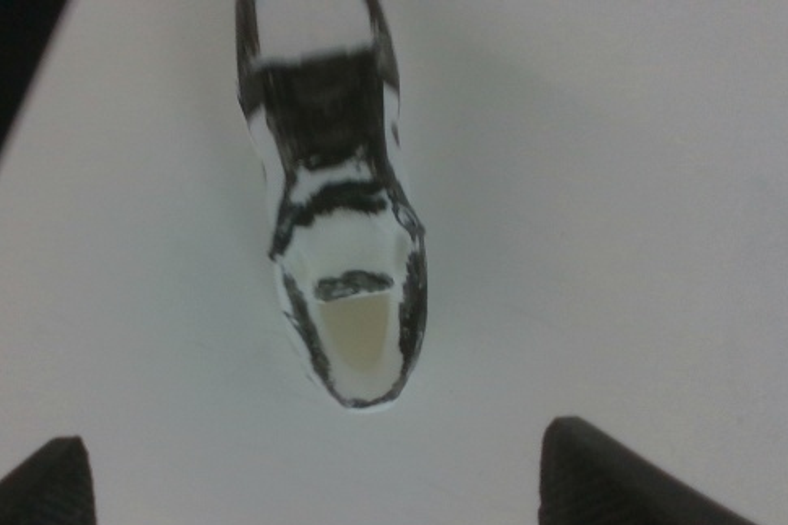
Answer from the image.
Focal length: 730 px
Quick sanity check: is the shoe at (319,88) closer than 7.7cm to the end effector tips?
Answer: no
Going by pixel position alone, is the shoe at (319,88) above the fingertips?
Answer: yes
